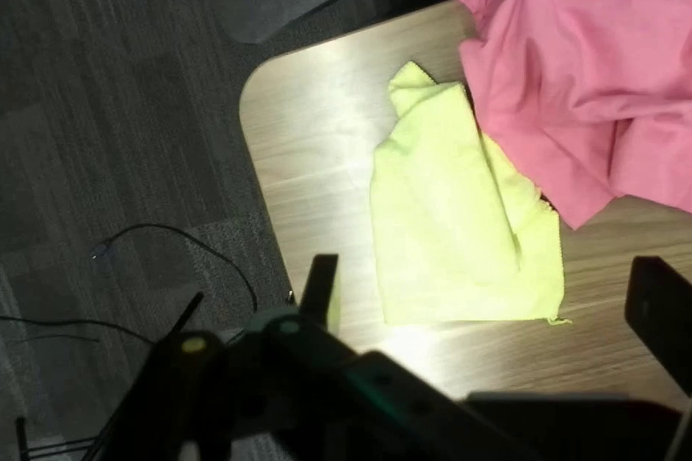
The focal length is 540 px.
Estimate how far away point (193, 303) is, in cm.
129.3
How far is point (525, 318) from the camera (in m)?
0.472
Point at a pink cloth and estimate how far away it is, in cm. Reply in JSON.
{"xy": [628, 58], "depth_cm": 40.4}
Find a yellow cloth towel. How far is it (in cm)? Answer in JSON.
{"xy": [465, 223], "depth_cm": 42.6}
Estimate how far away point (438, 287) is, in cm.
47.5
